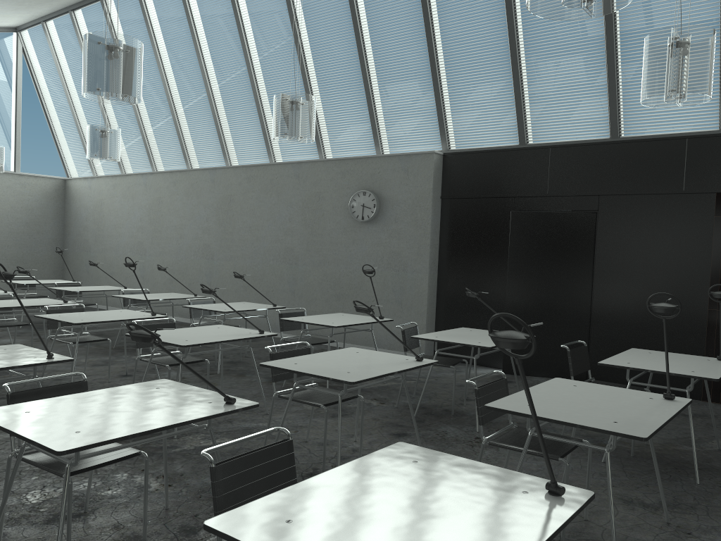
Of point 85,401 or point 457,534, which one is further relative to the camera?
point 85,401

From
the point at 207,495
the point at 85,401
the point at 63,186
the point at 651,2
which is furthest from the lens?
the point at 63,186

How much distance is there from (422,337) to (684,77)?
2587mm

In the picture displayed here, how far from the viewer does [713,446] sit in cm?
455

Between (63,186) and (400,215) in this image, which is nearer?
(400,215)

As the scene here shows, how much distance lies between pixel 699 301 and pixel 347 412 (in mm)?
3554

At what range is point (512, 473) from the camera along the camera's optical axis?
201cm

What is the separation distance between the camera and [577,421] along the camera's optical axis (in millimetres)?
2642

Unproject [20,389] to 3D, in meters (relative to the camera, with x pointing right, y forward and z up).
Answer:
(-2.98, 5.46, -1.04)

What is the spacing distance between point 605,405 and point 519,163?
4528 mm

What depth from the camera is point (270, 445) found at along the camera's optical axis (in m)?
2.17

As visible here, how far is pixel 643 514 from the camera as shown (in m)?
3.32

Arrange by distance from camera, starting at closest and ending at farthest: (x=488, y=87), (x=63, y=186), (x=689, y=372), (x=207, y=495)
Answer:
(x=207, y=495) → (x=689, y=372) → (x=488, y=87) → (x=63, y=186)

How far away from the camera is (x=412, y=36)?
7.38 m

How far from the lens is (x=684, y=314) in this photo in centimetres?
604

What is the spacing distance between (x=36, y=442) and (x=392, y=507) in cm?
127

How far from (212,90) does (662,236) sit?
676 cm

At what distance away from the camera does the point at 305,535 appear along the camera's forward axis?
154 cm

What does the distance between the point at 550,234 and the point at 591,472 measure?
3.32 metres

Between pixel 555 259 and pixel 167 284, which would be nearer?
pixel 555 259

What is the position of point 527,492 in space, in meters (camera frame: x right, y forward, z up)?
(0.50, 1.85, -0.66)

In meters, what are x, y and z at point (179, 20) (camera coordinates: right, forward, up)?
(-2.76, 9.53, 3.82)

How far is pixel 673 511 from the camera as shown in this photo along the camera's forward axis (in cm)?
338
